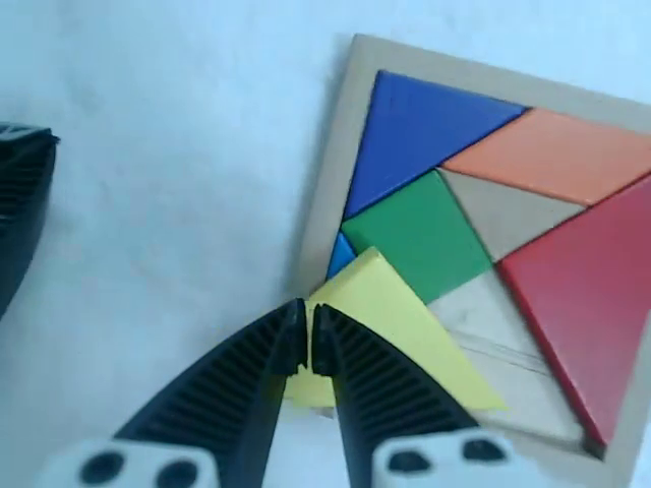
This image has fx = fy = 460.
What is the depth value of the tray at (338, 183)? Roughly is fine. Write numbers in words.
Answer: Fifteen centimetres.
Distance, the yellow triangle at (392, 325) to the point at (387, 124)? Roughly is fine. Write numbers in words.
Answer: Seven centimetres.
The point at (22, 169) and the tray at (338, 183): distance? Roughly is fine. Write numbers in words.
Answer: Nine centimetres.
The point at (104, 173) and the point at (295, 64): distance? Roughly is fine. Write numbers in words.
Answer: Eight centimetres.
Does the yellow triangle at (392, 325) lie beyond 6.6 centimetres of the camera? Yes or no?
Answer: Yes.
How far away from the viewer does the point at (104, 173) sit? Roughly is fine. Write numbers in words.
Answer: Sixteen centimetres.
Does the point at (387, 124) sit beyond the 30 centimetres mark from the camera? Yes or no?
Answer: No.
